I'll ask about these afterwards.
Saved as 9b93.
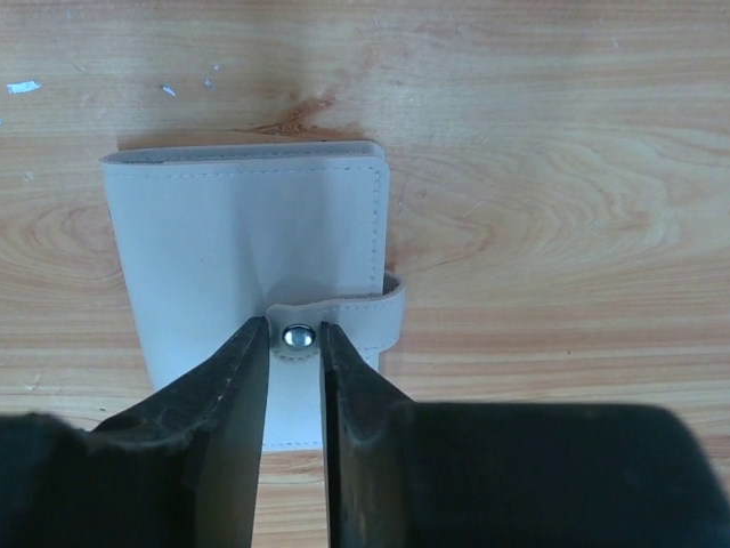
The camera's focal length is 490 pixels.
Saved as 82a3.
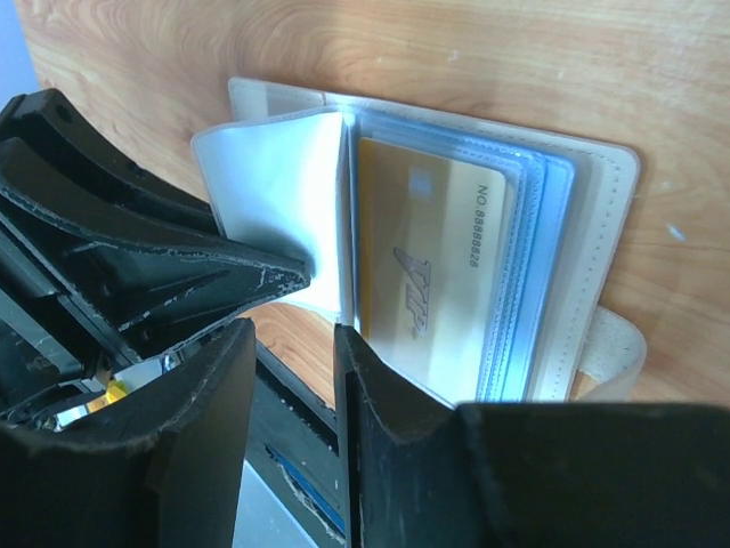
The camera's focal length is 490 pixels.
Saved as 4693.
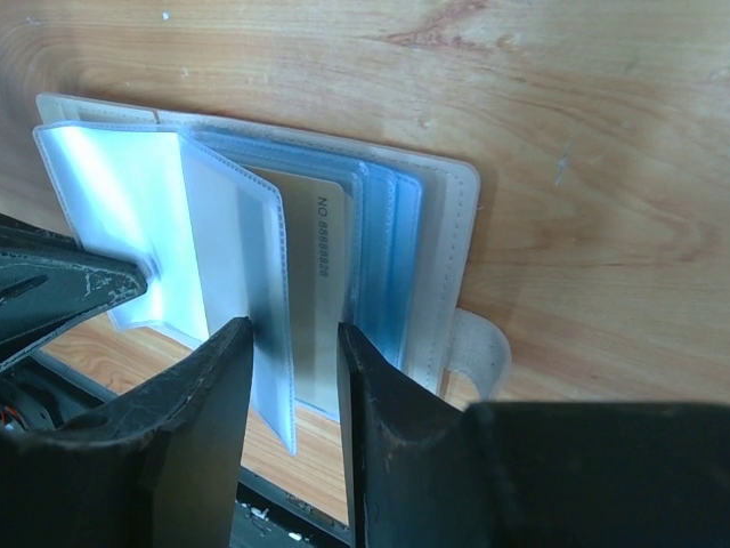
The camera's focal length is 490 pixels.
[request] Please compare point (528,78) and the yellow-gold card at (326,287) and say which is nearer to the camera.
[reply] I'd say point (528,78).
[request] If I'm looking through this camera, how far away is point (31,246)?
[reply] About 16.4cm.
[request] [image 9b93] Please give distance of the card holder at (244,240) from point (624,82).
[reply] Around 11.4cm, point to point.
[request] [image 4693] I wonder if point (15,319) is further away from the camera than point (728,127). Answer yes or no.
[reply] yes
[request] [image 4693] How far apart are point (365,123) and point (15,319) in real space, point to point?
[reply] It's about 15.2cm.
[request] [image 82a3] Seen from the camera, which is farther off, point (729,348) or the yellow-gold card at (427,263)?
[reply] Probably the yellow-gold card at (427,263).
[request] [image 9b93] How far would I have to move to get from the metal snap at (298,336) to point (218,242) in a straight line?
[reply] Roughly 3.7cm.
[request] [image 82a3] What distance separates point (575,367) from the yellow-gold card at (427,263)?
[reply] Best guess: 5.6cm.
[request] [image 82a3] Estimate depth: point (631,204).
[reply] I'd estimate 12.0cm.
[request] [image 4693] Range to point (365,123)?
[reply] Approximately 12.5cm.
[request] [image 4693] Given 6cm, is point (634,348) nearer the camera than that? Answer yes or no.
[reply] no
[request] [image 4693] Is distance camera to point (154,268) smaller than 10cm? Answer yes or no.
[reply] no
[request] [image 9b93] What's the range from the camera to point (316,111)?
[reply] Depth: 13.4cm.
